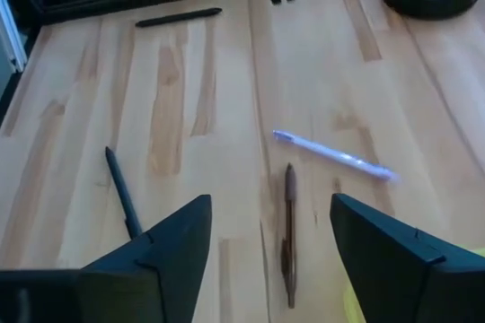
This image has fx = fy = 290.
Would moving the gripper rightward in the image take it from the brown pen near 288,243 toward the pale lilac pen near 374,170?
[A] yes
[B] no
A
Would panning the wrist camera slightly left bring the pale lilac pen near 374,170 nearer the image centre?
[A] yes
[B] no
B
